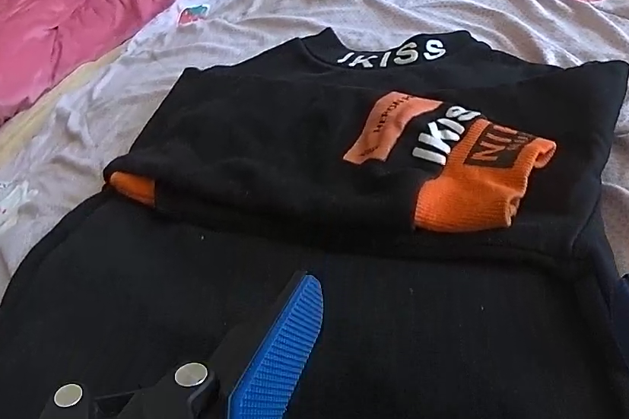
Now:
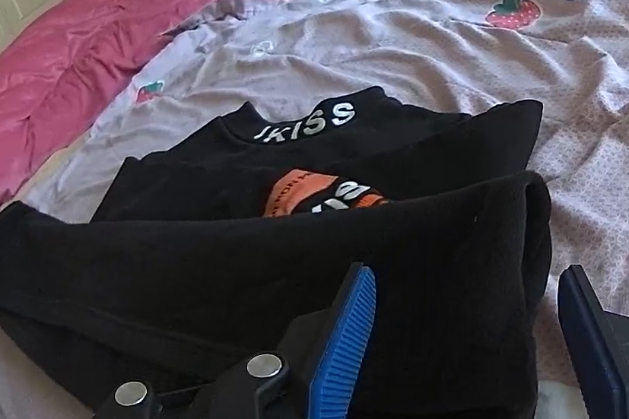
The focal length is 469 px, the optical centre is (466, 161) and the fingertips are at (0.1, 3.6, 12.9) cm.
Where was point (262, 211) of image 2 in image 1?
[364, 124]
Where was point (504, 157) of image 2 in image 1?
[607, 104]
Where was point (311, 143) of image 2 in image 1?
[402, 72]
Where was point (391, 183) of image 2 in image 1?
[499, 113]
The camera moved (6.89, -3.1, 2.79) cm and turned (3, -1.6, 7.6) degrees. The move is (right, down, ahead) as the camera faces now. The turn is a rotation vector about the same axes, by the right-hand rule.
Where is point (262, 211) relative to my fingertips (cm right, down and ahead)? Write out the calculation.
Same point in image 1: (364, 124)
Lens distortion: too large to triangulate
Depth by eye ≈ 27.8 cm
Right of the camera ≈ -13.0 cm
Down from the camera ≈ 3.2 cm
Offset = (right, down, depth) − fingertips = (-13.0, 3.2, 27.8) − (0.1, 3.6, 12.9) = (-13.1, -0.4, 14.9) cm
Between the fingers? no
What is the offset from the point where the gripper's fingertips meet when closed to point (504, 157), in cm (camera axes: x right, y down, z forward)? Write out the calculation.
Same point in image 1: (607, 104)
Lens distortion: small
With the camera's turn undone = (607, 104) rotated by (-3, 1.6, -7.6) degrees = (613, 109)
Disparity in x = 613 − 504 = 109 px
Pixels from centre = 613 − 466 = 147 px
Depth = (focal length × move right − pixels from centre × move ahead) ÷ disparity = (469 × 6.89 − 147 × 2.79) ÷ 109 = (3231.41 − 410.13) ÷ 109 = 2821.28 ÷ 109 = 25.9 cm
Right of the camera = (x − centre x) × depth ÷ focal length = (504 − 466) × 25.9 ÷ 469 = 2.1 cm
Down from the camera = (y − centre y) × depth ÷ focal length = (157 − 161) × 25.9 ÷ 469 = -0.2 cm
Offset = (right, down, depth) − fingertips = (2.1, -0.2, 25.9) − (0.1, 3.6, 12.9) = (2.0, -3.8, 13.0) cm
Between the fingers? no
